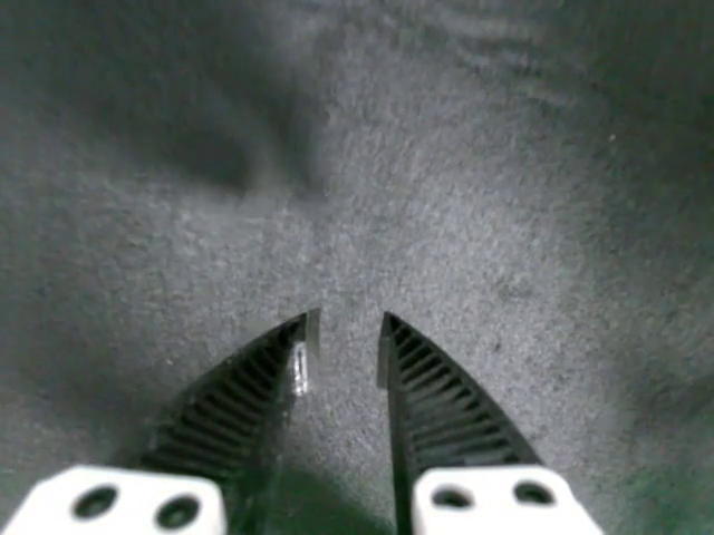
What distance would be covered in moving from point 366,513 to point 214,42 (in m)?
0.173

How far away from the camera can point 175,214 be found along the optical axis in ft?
0.481

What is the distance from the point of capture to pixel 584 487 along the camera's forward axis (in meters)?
0.192

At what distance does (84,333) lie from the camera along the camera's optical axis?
0.538 ft

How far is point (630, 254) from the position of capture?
151mm

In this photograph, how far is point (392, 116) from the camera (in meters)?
0.135

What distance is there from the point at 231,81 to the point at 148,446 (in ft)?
0.300

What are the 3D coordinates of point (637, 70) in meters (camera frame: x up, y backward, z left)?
(0.051, -0.130, -0.072)

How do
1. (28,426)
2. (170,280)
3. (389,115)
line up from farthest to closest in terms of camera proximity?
(28,426) → (170,280) → (389,115)

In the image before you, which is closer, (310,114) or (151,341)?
(310,114)

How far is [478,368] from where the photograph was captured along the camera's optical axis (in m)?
0.169

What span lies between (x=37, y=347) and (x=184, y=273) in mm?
59

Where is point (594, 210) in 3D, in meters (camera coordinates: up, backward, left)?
(0.016, -0.145, -0.068)

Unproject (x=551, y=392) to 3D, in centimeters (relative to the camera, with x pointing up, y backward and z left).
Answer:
(-4.3, -17.3, -6.7)

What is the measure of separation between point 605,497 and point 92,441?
193 mm

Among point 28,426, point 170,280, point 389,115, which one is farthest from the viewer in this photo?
point 28,426

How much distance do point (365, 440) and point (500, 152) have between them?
4.35 inches

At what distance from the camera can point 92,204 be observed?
0.146m

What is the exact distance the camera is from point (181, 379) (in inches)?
6.76

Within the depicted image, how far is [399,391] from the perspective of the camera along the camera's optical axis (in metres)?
0.100

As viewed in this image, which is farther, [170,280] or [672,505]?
[672,505]

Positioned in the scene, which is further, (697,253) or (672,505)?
(672,505)

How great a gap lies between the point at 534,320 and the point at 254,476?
0.106 m
